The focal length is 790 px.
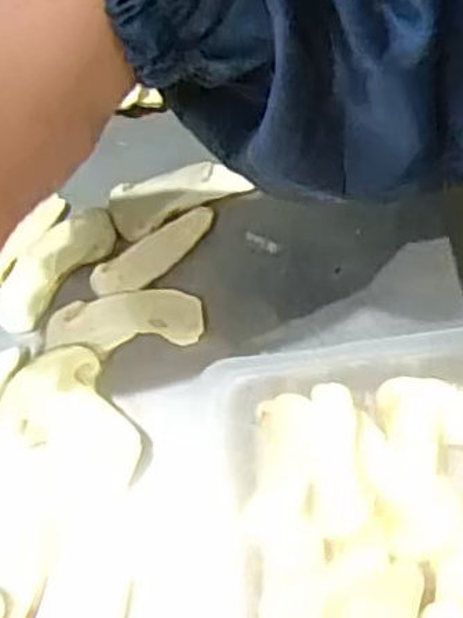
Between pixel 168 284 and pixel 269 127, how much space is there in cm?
12.9

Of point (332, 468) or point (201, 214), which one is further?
point (201, 214)

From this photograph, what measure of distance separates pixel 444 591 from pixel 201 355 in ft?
0.446

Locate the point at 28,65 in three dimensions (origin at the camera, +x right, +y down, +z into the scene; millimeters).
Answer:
(-55, -66, 228)

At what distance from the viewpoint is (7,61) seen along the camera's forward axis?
8.95 inches

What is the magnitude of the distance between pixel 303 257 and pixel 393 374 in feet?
0.243

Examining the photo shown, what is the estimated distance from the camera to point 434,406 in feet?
0.984

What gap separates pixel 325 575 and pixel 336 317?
0.109m

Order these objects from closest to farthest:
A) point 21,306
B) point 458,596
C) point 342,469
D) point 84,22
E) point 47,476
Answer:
point 84,22, point 458,596, point 342,469, point 47,476, point 21,306

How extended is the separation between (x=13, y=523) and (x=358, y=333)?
0.161 meters

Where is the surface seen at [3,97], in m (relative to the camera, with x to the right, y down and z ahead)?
(-0.063, -0.059, 0.232)

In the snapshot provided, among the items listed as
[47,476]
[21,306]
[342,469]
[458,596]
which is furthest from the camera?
[21,306]

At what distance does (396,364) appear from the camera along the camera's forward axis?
310 mm

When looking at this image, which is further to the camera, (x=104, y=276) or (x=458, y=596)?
(x=104, y=276)

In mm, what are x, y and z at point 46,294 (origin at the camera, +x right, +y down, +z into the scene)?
(-83, -6, 363)

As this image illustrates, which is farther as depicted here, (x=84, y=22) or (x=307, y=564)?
(x=307, y=564)

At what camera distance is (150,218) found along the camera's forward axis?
37.3 cm

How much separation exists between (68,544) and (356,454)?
0.120 m

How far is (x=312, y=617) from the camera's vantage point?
26.7 centimetres

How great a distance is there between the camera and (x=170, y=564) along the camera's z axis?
0.302 meters

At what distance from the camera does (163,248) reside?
36.5 centimetres

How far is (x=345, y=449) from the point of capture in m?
0.300

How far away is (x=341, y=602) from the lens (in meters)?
0.270
